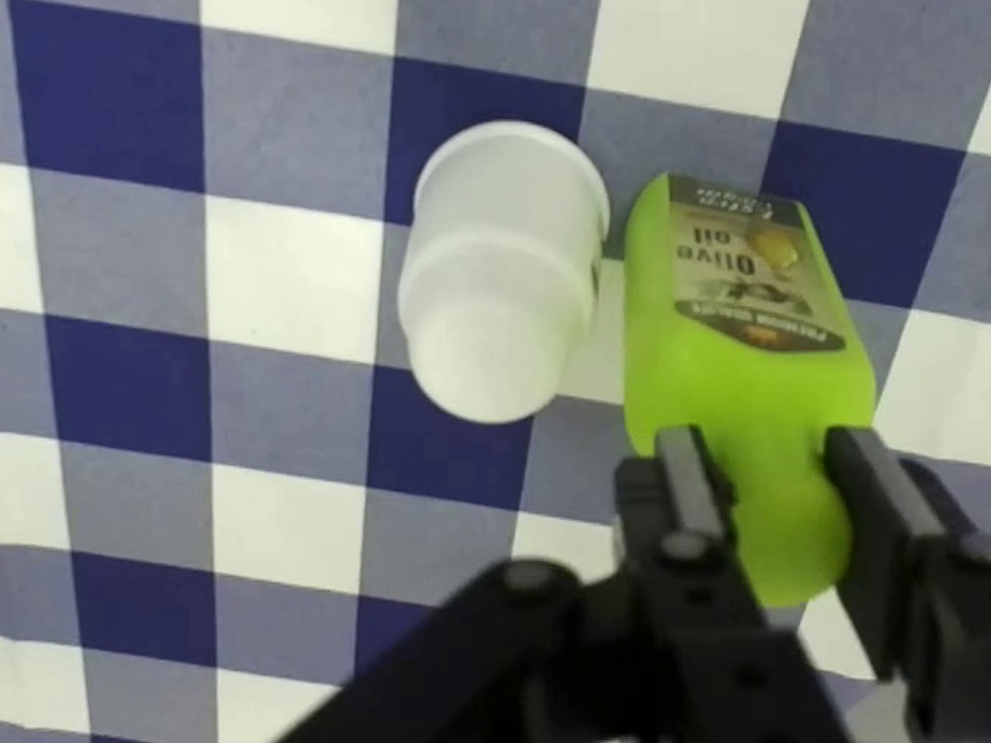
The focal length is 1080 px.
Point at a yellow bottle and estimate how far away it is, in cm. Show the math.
Location: (745, 354)
Edge pixels: (624, 389), (875, 391)
Size in pixels = √((875 - 624)² + (391 - 389)²) = 251 px
Real size ≈ 4.1 cm
Depth = focal length · real size / size in pixels = 1080 · 4.1 / 251 = 17.6 cm
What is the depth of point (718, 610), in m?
0.12
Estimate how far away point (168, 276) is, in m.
0.27
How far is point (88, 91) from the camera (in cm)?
24.8
